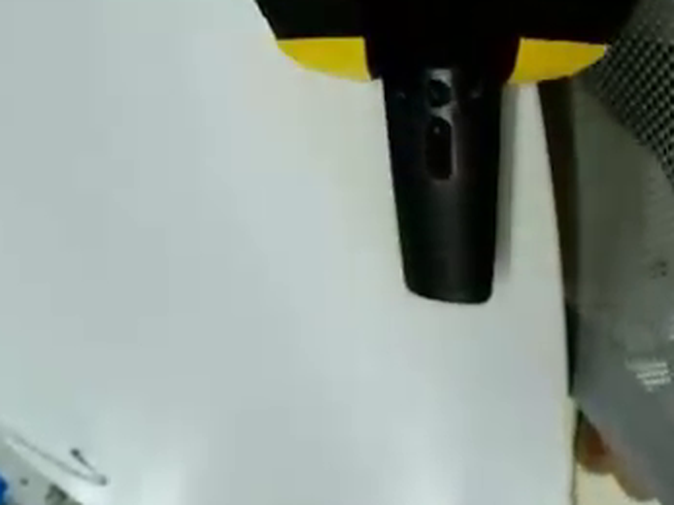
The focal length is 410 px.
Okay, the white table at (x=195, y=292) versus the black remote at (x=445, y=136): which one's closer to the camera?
The black remote.
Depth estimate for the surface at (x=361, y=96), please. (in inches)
The depth is 5.4 inches.
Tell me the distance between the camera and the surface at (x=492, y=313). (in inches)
Depth: 7.1 inches.
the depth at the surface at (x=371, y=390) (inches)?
Roughly 9.1 inches.
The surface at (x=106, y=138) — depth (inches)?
Maybe 6.5 inches.
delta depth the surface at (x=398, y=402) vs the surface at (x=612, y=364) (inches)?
My estimate is 2.4 inches.
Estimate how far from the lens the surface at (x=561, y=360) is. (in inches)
Depth: 7.5 inches.
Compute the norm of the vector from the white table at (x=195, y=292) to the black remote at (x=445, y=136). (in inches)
About 6.0 inches apart.
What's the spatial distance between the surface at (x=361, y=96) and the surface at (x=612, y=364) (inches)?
Roughly 7.1 inches in a straight line.
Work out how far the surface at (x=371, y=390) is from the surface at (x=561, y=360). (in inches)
~4.4 inches
